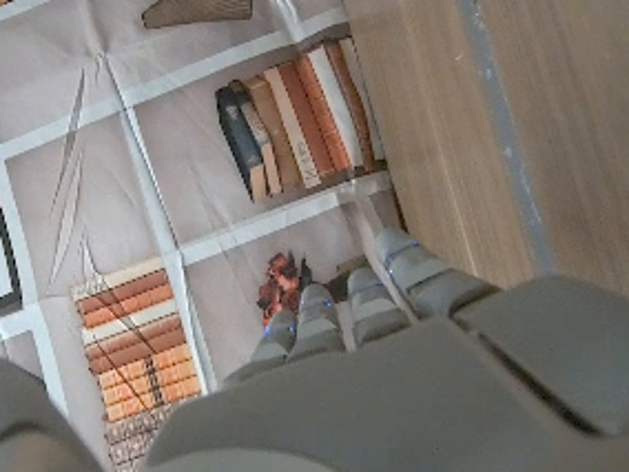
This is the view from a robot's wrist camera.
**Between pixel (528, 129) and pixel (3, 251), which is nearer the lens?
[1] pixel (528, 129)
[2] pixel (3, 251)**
1

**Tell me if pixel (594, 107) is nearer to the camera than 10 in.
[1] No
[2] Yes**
2

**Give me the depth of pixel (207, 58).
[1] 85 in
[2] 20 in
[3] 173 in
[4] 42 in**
2

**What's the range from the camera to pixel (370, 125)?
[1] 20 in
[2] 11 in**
1

